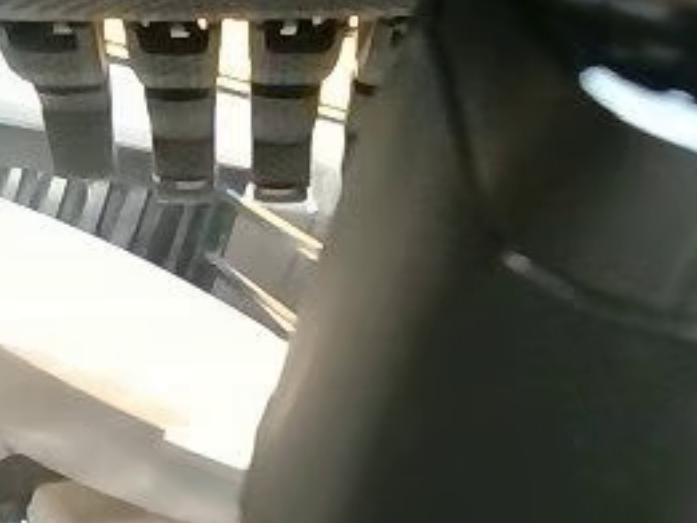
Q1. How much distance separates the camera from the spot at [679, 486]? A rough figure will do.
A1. Approx. 6 cm.

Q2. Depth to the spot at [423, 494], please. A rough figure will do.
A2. Approx. 6 cm.

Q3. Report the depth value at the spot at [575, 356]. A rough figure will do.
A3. Approx. 6 cm.

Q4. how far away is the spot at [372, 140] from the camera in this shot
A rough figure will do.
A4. Approx. 7 cm.

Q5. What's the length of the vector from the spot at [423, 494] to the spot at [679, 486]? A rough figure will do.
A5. Approx. 2 cm.

